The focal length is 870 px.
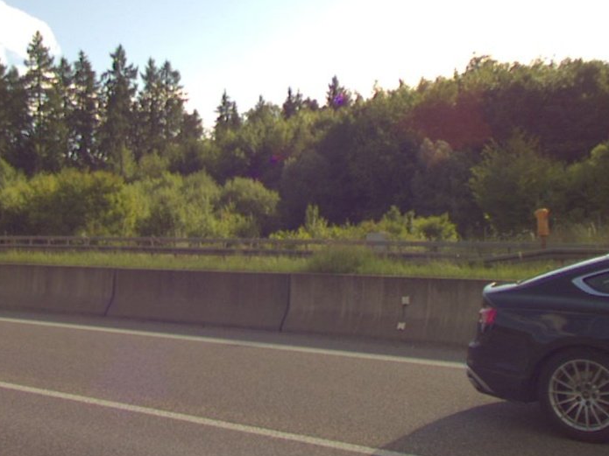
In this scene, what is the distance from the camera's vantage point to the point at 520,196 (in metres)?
44.3

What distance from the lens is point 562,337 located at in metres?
6.20

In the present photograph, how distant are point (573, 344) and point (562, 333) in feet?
0.31

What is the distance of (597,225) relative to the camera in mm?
38189

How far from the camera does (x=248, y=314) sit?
12.6 metres

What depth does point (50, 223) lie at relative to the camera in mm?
47960

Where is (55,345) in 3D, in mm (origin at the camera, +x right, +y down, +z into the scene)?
(-3226, 1480, 11017)

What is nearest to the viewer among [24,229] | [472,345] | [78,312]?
[472,345]

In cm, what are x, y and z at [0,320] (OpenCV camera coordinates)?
(-504, 149, 1394)

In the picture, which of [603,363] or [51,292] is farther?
[51,292]

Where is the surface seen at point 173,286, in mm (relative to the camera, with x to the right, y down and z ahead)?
(-2065, 894, 13463)

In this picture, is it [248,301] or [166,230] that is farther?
[166,230]

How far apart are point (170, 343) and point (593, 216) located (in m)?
33.5

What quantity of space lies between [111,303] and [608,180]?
110 ft

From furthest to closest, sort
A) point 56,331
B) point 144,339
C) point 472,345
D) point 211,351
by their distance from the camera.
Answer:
point 56,331 > point 144,339 > point 211,351 > point 472,345

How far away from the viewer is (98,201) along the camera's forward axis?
161 ft

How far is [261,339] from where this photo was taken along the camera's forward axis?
458 inches

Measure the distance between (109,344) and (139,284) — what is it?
2.97 meters

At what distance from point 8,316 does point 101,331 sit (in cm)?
307

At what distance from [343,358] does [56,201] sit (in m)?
42.3

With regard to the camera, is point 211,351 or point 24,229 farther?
point 24,229

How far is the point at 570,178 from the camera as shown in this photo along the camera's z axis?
4470 centimetres

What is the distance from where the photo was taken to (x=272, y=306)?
40.8 ft
